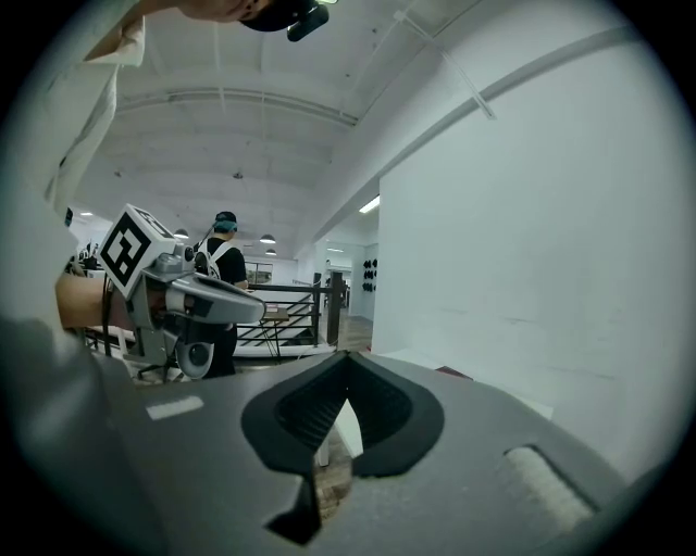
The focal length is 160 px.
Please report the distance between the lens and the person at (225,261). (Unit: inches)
42.9 inches.
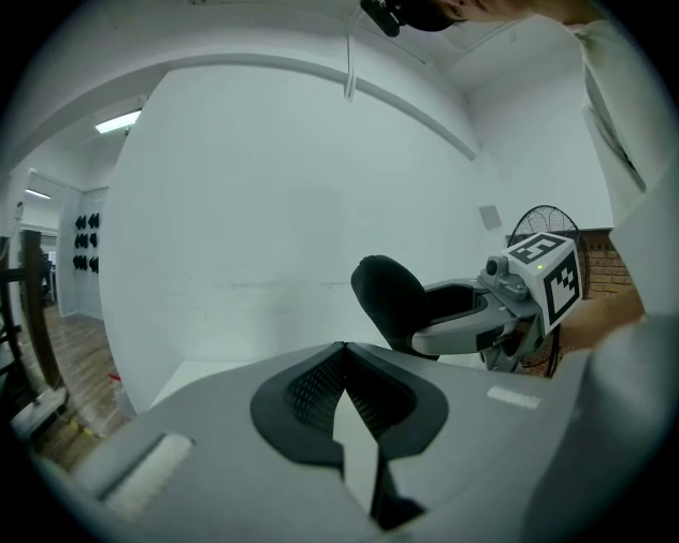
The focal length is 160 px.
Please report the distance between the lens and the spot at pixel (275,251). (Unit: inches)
20.3 inches.
